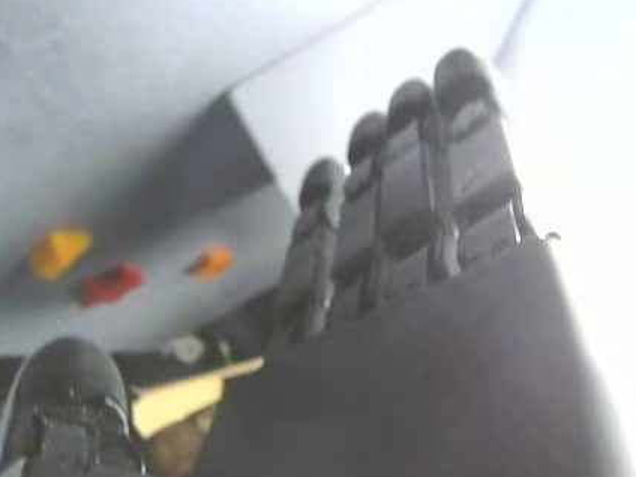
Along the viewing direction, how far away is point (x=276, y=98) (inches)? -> about 12.0 inches
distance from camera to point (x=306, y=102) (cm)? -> about 30.1 centimeters
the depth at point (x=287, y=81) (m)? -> about 0.306 meters
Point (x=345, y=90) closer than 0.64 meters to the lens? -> yep
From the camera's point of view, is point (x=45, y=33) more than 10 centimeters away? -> yep
